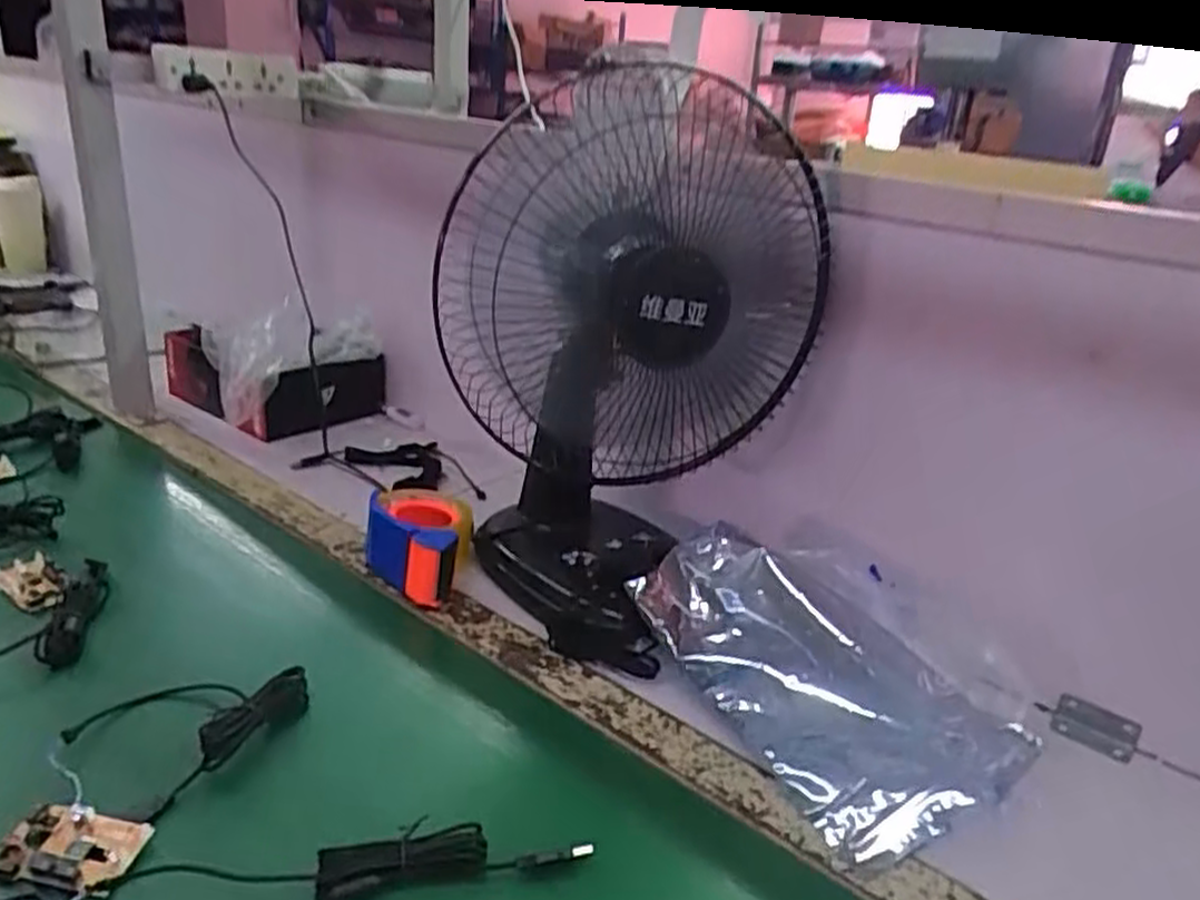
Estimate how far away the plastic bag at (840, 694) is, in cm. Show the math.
Opposite edges: (704, 527), (957, 822)
Physical size ≈ 31.1 cm
Size in pixels = √((957 - 704)² + (822 - 527)²) = 389 px
Focal length ≈ 850 px
Depth = focal length × physical size / size in pixels = 850 × 31.1 / 389 = 68.0 cm
